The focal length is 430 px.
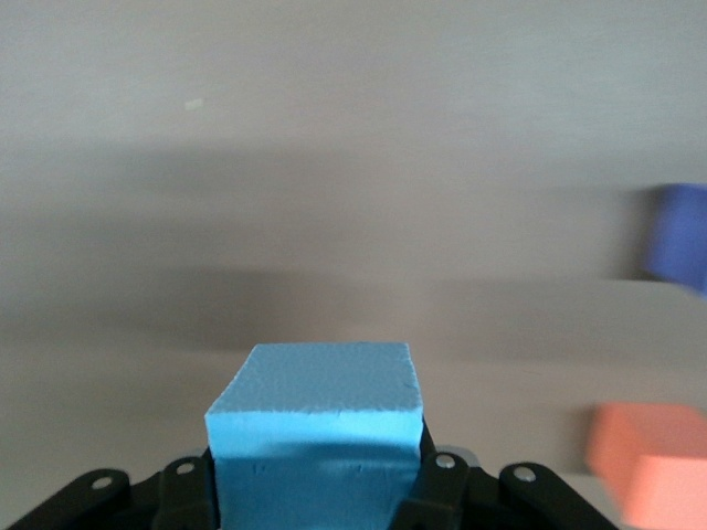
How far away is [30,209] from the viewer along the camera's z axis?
30.2 cm

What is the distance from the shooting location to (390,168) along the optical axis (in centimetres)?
28.1

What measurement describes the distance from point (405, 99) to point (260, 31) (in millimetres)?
99

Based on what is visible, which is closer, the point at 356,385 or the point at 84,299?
the point at 356,385

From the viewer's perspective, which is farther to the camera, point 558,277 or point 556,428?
point 556,428

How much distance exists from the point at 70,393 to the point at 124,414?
4.7 cm

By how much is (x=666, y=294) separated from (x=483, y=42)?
211mm

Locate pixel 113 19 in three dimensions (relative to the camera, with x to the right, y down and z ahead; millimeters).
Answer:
(-150, -153, 262)

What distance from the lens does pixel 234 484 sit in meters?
0.114

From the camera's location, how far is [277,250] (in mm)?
304

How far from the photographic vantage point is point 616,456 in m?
0.306

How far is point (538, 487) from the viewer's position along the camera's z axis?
10.0 cm

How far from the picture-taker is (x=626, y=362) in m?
0.313

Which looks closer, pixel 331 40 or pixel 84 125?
pixel 331 40

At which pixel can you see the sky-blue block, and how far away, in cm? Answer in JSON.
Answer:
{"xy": [317, 424], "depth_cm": 10.9}

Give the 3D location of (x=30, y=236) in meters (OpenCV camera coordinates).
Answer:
(-0.237, -0.022, 0.308)

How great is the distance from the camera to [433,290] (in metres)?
0.306

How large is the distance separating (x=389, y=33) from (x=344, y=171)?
0.087m
